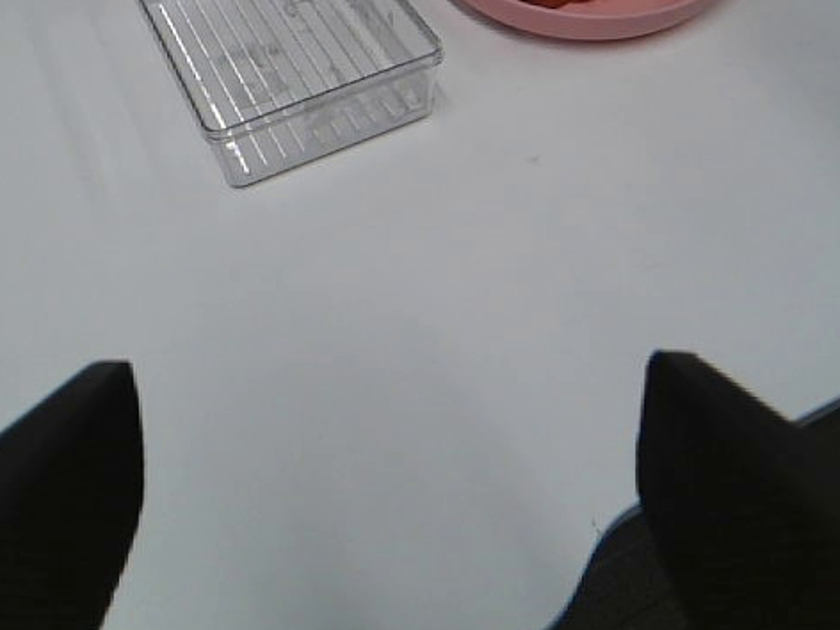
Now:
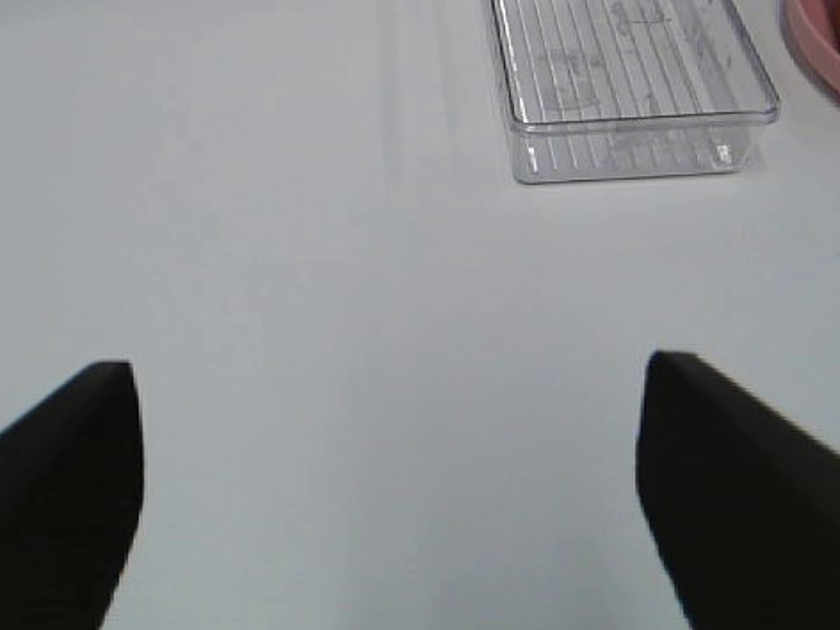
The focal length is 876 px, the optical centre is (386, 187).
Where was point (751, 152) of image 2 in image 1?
[434, 92]
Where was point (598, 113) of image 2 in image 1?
[290, 97]
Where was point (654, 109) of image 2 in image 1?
[340, 79]
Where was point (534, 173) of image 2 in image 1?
[247, 174]
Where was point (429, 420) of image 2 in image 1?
[214, 452]
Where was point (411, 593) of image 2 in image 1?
[245, 627]
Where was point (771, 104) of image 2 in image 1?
[434, 46]
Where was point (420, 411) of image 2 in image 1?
[203, 447]
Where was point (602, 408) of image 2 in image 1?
[373, 373]
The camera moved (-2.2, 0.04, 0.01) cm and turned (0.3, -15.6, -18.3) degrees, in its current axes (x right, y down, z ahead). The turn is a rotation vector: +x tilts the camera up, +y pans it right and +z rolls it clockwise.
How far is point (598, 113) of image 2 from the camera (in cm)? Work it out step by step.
In image 1: (290, 97)
Lens distortion: small
With the camera's turn undone = (290, 97) rotated by (-0.3, 15.6, 18.3) degrees = (559, 113)
Disparity in x = 559 − 598 = -39 px
Pixels from centre = 559 − 386 = 173 px
Depth = (focal length × move right − pixels from centre × move ahead) ÷ disparity = (876 × (-2.2) − 173 × 0.01) ÷ (-39) = (-1927.2 − 1.73) ÷ (-39) = -1928.93 ÷ (-39) = 49.5 cm
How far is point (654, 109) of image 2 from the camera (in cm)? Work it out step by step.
In image 1: (340, 79)
Lens distortion: small
With the camera's turn undone = (340, 79) rotated by (-0.3, 15.6, 18.3) degrees = (615, 110)
Disparity in x = 615 − 654 = -39 px
Pixels from centre = 615 − 386 = 229 px
Depth = (focal length × move right − pixels from centre × move ahead) ÷ disparity = (876 × (-2.2) − 229 × 0.01) ÷ (-39) = (-1927.2 − 2.29) ÷ (-39) = -1929.49 ÷ (-39) = 49.5 cm
